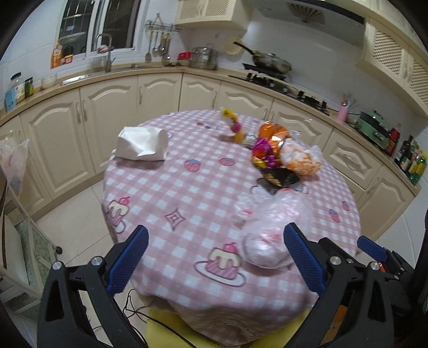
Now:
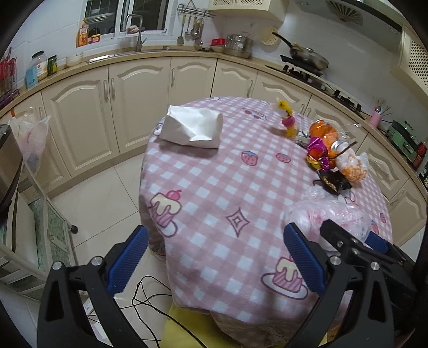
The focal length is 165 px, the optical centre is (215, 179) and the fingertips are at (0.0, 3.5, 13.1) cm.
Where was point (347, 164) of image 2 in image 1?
[292, 159]
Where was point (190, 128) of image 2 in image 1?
[139, 145]
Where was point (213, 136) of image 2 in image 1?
[156, 150]
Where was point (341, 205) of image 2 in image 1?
[275, 198]
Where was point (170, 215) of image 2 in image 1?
[120, 216]
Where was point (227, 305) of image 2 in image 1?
[167, 289]
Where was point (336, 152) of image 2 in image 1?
[280, 149]
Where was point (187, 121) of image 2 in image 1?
[136, 139]
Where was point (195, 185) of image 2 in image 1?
[141, 192]
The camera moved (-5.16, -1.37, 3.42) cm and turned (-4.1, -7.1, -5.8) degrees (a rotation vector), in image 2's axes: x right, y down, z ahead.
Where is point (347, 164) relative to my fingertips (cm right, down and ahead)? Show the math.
Same point in image 1: (292, 159)
Lens distortion: too large to triangulate
Estimated depth ≈ 20.9 cm
Right of the camera ≈ 22.1 cm
Down from the camera ≈ -2.4 cm
Offset = (right, down, depth) − fingertips = (22.1, -2.4, 20.9) − (0.0, 3.5, 13.1) = (22.1, -5.9, 7.8) cm
If I closed now, would that point be between the fingertips? no
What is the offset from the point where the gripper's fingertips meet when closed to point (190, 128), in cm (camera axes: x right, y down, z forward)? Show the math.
Same point in image 1: (139, 145)
Lens distortion: too large to triangulate
Estimated depth ≈ 22.1 cm
Right of the camera ≈ -3.4 cm
Down from the camera ≈ -7.1 cm
Offset = (right, down, depth) − fingertips = (-3.4, -7.1, 22.1) − (0.0, 3.5, 13.1) = (-3.4, -10.6, 9.0) cm
If I closed now, would that point be between the fingertips? no
